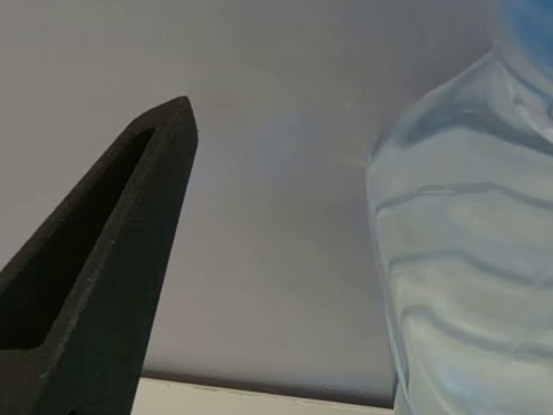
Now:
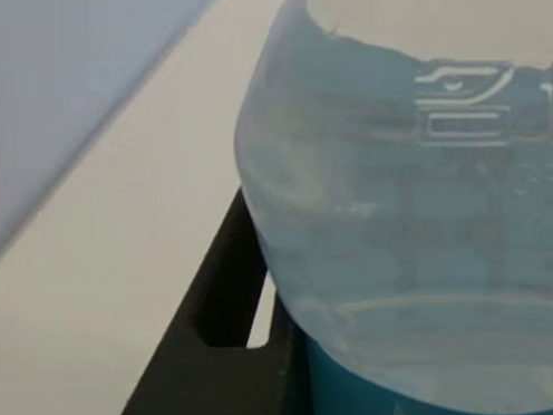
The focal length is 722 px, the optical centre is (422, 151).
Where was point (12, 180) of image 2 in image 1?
out of view
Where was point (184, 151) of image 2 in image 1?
out of view
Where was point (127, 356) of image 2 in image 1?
out of view
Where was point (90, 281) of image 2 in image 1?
out of view
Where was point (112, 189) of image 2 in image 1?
out of view
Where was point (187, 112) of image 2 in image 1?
out of view
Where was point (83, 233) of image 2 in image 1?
out of view
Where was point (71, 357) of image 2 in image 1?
out of view
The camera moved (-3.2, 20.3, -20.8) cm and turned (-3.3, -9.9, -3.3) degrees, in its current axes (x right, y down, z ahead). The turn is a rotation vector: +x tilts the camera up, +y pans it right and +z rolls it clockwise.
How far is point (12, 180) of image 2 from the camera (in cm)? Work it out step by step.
Match in image 1: out of view, so can't triangulate
Depth ≈ 27.7 cm
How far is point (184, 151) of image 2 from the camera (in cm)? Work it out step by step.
Match in image 1: out of view, so can't triangulate
Depth ≈ 30.4 cm
